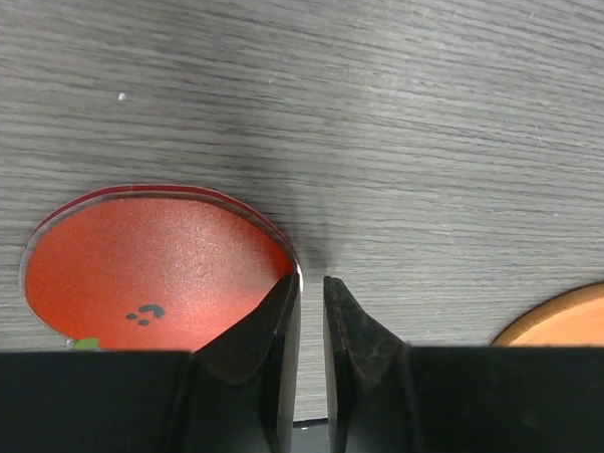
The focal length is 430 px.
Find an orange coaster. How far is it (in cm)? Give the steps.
Position in the image: (153, 266)
Edge pixels: (23, 264), (292, 271)
Span in pixels = √((292 − 23)² + (271 − 264)²) = 269 px
Real span ≈ 7.8 cm
Depth = focal length × real span ÷ span in pixels = 430 × 7.8 ÷ 269 = 12.5 cm
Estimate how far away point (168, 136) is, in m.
0.106
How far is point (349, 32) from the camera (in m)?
0.098
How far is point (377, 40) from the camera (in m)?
0.101
